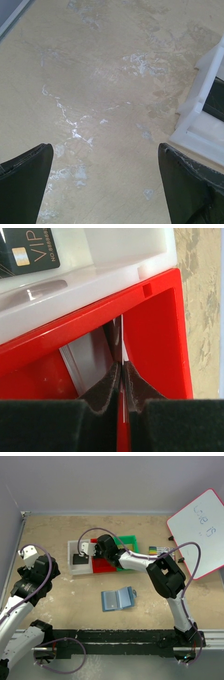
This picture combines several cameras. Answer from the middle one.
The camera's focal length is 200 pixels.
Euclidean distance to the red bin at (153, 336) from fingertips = 3.6 cm
